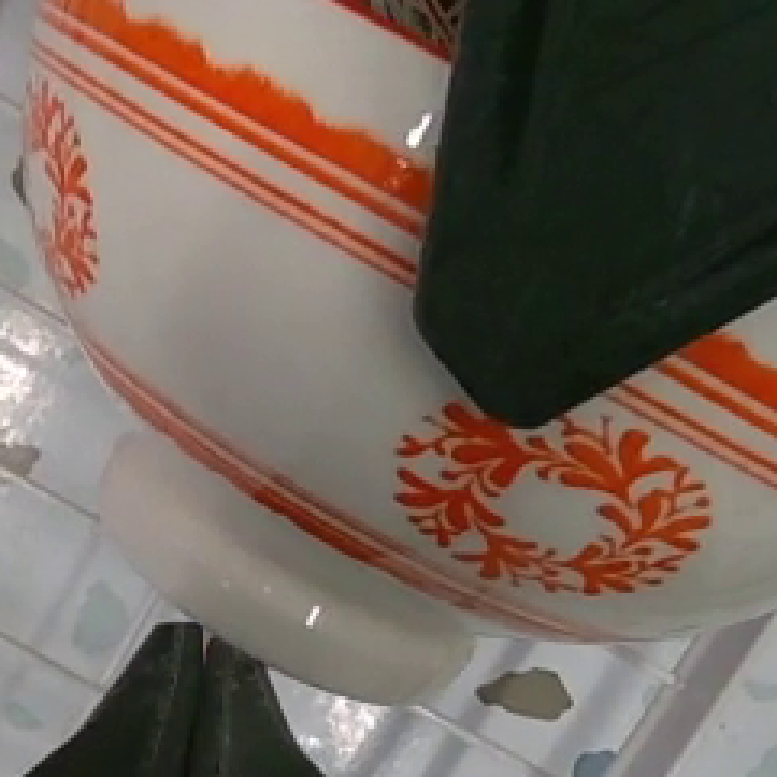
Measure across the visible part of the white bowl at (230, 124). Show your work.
Physical size ~ 8.0 cm
Opposite edges: (26, 164), (773, 605)
Apparent size = sqrt((773 - 26)**2 + (605 - 164)**2) = 867 px
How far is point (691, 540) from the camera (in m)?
0.101
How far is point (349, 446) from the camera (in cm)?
10.2
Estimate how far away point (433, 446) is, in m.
0.099
